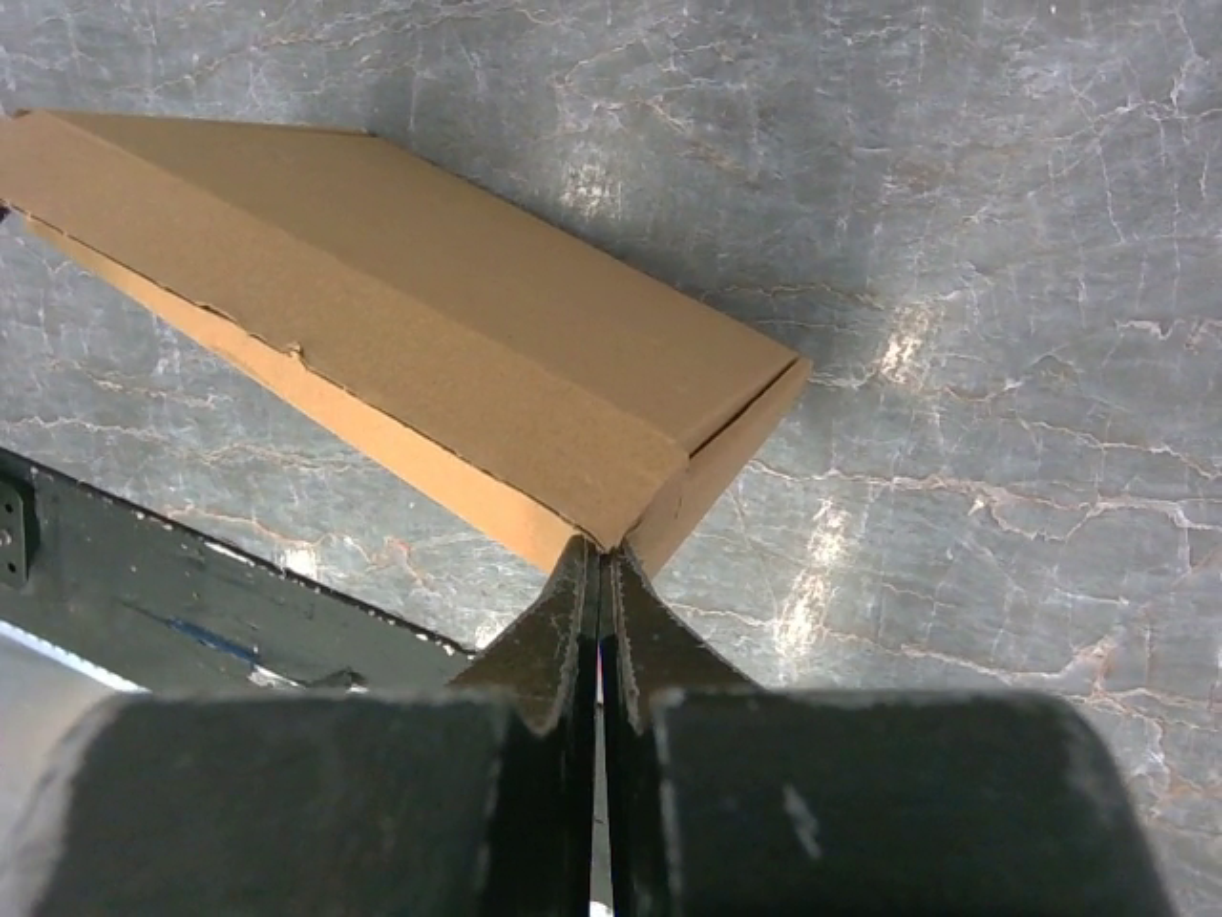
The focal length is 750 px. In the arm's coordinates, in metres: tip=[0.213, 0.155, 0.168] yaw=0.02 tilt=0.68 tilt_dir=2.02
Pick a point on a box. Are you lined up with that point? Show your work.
Box: at (537, 383)
Spot straight below the gripper: (725, 402)
Offset right in the image ≈ -0.022 m
Offset up in the image ≈ 0.028 m
Image right, in the arm's axes = (cos(yaw), sin(yaw)) = (cos(0.02), sin(0.02)) = (1.000, 0.020)
Image up, in the arm's axes = (-sin(yaw), cos(yaw)) = (-0.020, 1.000)
Move = offset right × image right + offset up × image up = -0.022 × (1.000, 0.020) + 0.028 × (-0.020, 1.000) = (-0.023, 0.028) m
Goal = tip + move = (0.213, 0.155) + (-0.023, 0.028) = (0.190, 0.183) m
Length of the move = √((-0.023)² + 0.028²) = 0.036 m
Lined up (within 0.02 m)? 0.036 ≥ 0.02, so no
